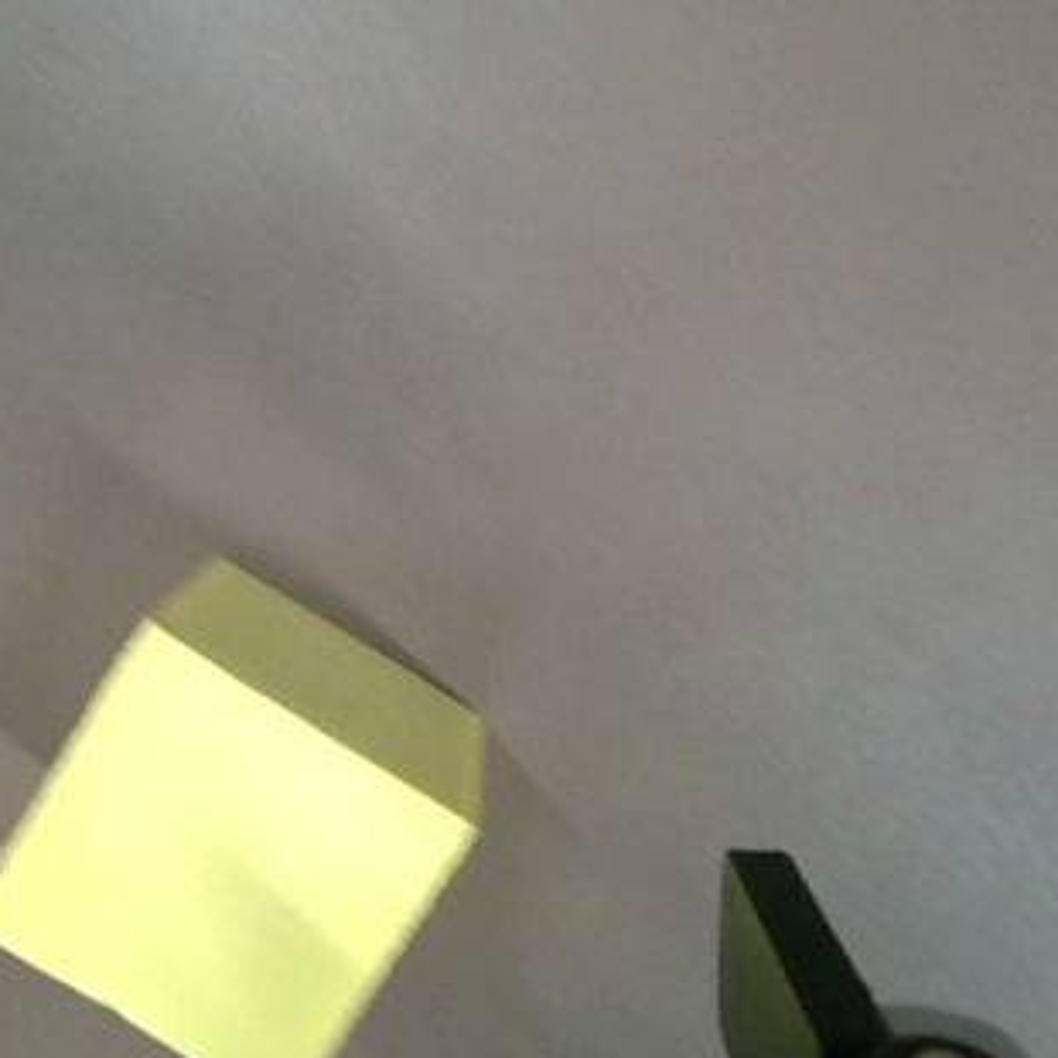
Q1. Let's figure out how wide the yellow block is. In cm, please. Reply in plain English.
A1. The true width of the yellow block is 6.4 cm.

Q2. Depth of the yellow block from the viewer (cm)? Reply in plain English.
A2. The scene depth at the yellow block is 21.3 cm.

